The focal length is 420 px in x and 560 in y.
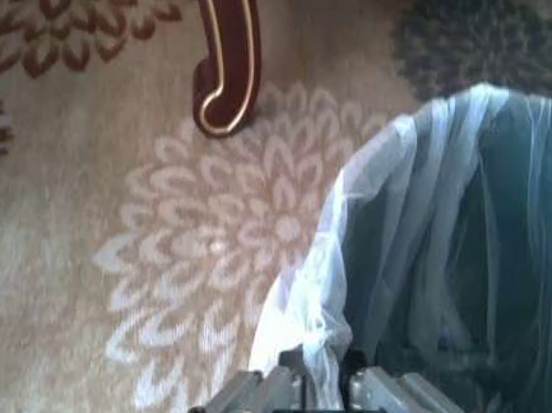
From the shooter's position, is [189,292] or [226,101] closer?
[189,292]

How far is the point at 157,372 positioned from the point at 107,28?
21.22 inches

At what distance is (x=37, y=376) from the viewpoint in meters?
0.440

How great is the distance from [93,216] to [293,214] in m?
0.257

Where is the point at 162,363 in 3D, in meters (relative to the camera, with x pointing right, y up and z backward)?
(-0.121, -0.127, -0.448)

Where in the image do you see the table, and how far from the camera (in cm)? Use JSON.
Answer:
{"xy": [221, 31], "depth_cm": 55.0}

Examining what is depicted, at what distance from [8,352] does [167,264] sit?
0.177 m

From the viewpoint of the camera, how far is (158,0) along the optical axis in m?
0.831

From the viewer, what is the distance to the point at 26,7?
0.809 meters

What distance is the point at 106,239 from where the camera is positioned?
0.527 meters

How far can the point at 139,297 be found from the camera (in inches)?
19.16

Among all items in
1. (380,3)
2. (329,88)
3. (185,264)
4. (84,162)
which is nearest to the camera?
(185,264)

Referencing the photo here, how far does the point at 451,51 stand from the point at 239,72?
1.307 ft

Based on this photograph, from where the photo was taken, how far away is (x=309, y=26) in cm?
76.6

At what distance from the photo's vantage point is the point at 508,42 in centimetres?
74.6

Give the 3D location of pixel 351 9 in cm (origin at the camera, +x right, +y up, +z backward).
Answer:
(14.5, 28.4, -79.9)

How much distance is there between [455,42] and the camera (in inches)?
29.23

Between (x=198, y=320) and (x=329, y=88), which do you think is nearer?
(x=198, y=320)
